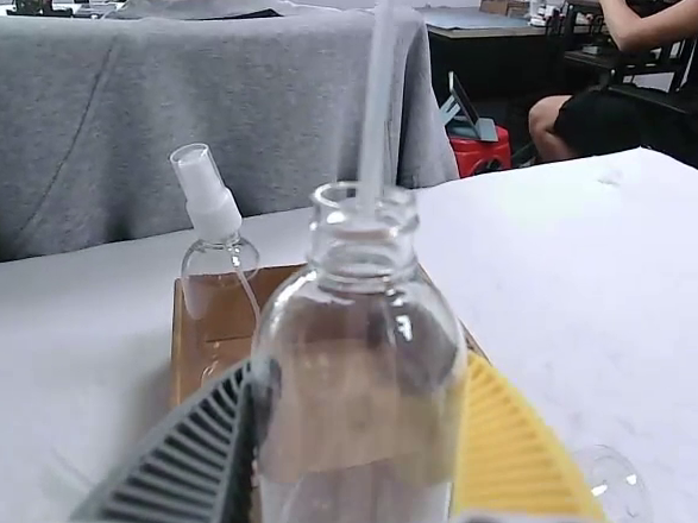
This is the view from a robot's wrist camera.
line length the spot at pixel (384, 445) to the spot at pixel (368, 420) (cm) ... 0.6
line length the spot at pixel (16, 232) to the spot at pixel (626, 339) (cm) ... 46.5
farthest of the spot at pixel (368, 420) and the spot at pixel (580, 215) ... spot at pixel (580, 215)
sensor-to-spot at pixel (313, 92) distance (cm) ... 45.3
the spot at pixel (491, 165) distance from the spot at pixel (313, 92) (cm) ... 126.4
